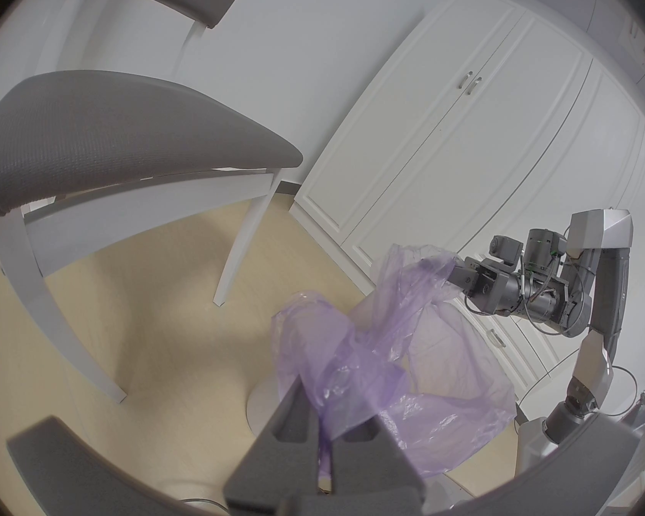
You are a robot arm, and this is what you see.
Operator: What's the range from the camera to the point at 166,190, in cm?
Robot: 13.5 cm
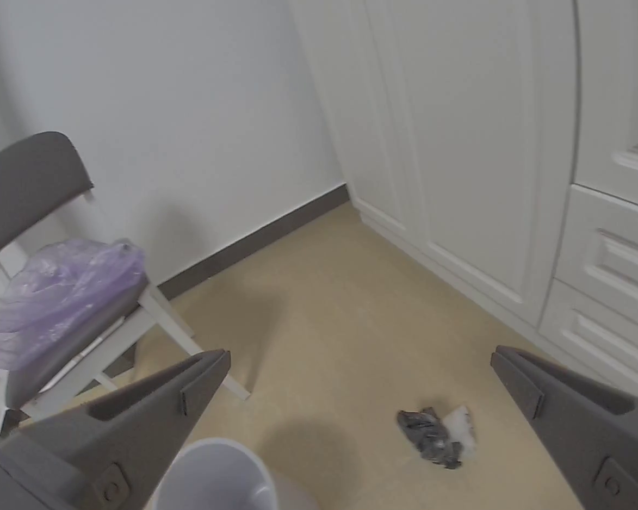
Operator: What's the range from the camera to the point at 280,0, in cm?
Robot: 79.1 cm
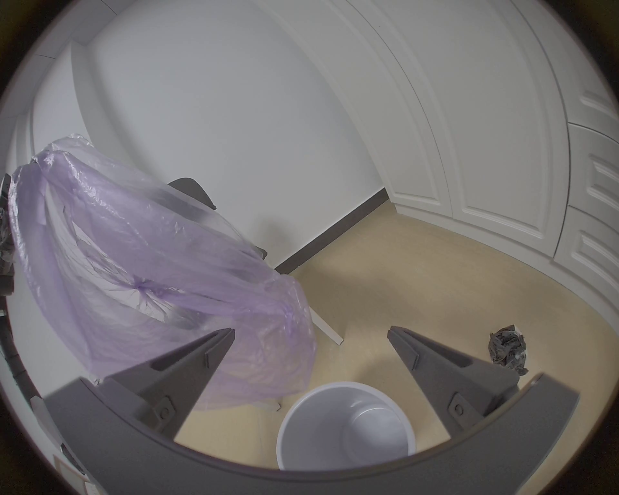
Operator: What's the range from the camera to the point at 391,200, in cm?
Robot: 86.1 cm
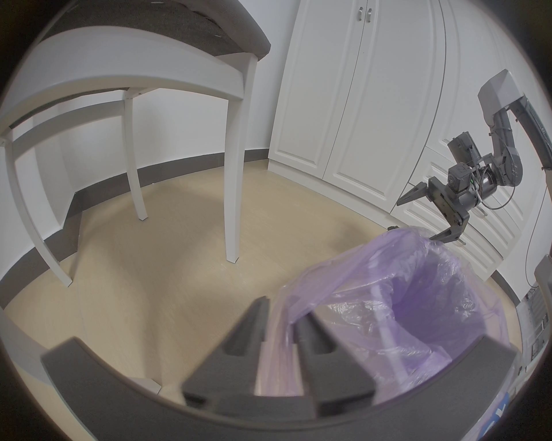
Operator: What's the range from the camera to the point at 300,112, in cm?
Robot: 69.1 cm
